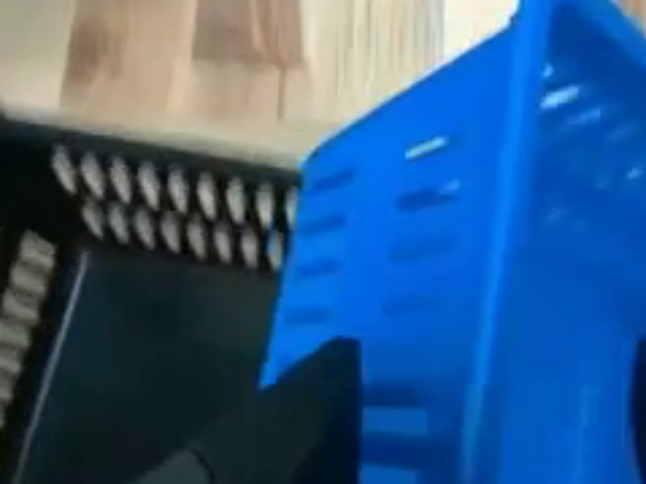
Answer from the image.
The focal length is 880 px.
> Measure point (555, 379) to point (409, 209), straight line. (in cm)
About 5.8 cm
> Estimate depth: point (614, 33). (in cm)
About 11.4 cm
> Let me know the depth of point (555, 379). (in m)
About 0.153 m
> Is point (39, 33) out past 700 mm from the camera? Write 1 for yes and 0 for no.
0
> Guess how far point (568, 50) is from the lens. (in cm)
About 11.6 cm
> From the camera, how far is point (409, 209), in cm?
About 11.2 cm
